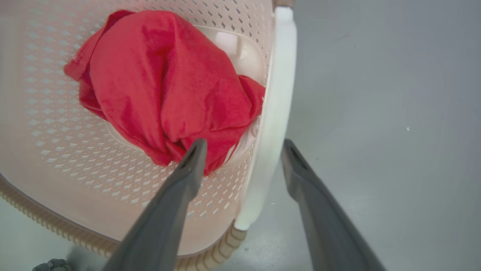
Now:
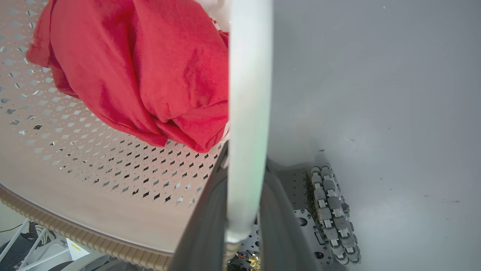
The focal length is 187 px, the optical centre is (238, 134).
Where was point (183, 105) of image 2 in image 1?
moved
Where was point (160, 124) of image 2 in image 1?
moved
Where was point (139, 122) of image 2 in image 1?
moved
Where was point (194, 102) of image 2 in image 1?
moved
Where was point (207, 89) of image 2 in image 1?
moved
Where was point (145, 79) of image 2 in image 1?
moved
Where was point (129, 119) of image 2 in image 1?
moved
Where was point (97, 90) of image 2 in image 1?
moved
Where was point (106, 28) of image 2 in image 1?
moved
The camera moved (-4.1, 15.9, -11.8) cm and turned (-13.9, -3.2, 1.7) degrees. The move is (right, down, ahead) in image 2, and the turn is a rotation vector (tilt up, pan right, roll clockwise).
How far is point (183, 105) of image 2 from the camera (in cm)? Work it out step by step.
Match in image 1: it moved, so can't triangulate
Depth by eye ≈ 19.6 cm
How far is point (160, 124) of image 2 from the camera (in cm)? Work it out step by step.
Match in image 1: it moved, so can't triangulate
Depth by eye ≈ 21.0 cm
